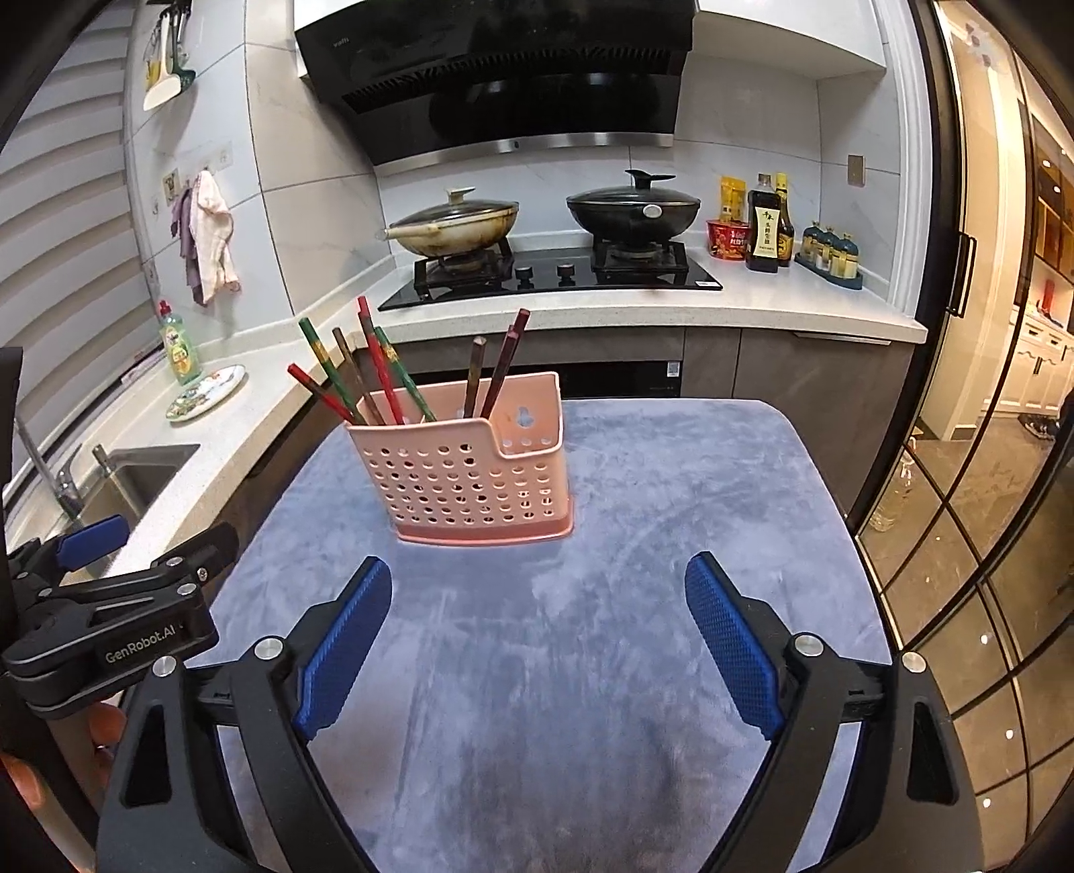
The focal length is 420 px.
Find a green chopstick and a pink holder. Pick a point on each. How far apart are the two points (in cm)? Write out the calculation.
Green chopstick: pixel (303, 322), depth ≈ 26.1 cm
Pink holder: pixel (453, 480), depth ≈ 35.0 cm
Difference across the image ≈ 15.6 cm
Depth difference = 35.0 − 26.1 = 8.9 cm
Straight-line distance = √(difference across the image² + depth difference²) = √(15.6² + 8.9²) = 18.0 cm
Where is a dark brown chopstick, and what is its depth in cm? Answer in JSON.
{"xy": [468, 410], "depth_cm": 30.4}
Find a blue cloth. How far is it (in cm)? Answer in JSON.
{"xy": [538, 714], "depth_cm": 26.0}
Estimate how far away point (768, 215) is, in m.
0.798
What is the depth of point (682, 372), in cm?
79.9
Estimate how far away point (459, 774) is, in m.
0.225
